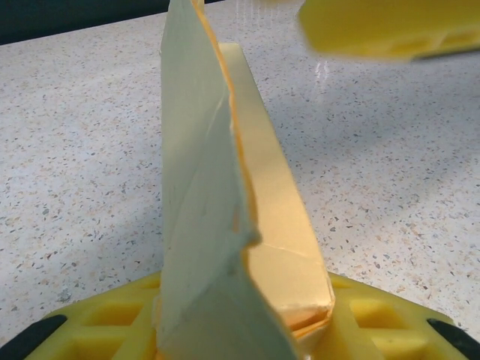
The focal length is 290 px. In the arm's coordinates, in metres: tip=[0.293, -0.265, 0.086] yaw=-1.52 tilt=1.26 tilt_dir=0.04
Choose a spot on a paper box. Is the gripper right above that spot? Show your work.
Paper box: at (274, 202)
Going straight down, the gripper lands at: (243, 286)
Offset right in the picture ~ 0.006 m
Offset up in the picture ~ 0.009 m
Picture right, in the arm's axes = (cos(yaw), sin(yaw)) = (cos(-1.52), sin(-1.52)) = (0.051, -0.999)
Picture up, in the arm's axes = (-sin(yaw), cos(yaw)) = (0.999, 0.051)
Move = offset right * picture right + offset up * picture up = 0.006 * (0.051, -0.999) + 0.009 * (0.999, 0.051) = (0.009, -0.006) m
Goal = tip + move = (0.293, -0.265) + (0.009, -0.006) = (0.302, -0.271) m
Length of the move = sqrt(0.009**2 + (-0.006)**2) = 0.011 m
Lined up (within 0.02 m)? 0.011 < 0.02, so yes
